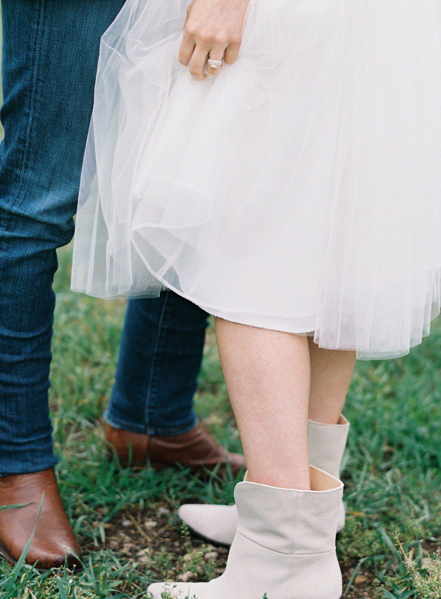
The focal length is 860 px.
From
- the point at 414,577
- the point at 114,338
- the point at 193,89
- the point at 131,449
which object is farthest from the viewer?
the point at 114,338

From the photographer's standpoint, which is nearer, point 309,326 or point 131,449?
point 309,326

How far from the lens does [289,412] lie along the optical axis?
48.5 inches

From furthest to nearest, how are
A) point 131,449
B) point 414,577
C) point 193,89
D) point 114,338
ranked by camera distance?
point 114,338 → point 131,449 → point 414,577 → point 193,89

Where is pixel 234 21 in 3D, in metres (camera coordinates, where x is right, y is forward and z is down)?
(0.02, 1.16, -0.38)

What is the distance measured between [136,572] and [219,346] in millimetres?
461

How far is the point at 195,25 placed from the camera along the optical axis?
1.16 m

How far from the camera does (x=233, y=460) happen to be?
1.77 m

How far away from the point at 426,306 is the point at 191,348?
1.80 ft

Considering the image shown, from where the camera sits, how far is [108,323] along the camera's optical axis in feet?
7.13

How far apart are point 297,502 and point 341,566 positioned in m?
0.37

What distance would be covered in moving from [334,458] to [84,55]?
768 millimetres

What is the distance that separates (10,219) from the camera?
4.35ft

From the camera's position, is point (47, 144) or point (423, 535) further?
point (423, 535)

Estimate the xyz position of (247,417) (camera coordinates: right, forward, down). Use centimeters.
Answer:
(4, 125, 17)

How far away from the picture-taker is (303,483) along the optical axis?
1259mm

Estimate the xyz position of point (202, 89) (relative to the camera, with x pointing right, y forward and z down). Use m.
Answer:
(-0.02, 1.20, -0.30)

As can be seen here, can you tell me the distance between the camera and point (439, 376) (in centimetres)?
206

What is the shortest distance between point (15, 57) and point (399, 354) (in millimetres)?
731

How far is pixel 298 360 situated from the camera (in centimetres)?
124

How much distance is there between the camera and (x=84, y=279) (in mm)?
1313

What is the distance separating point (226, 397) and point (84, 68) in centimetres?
97

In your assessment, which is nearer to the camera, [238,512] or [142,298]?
[238,512]
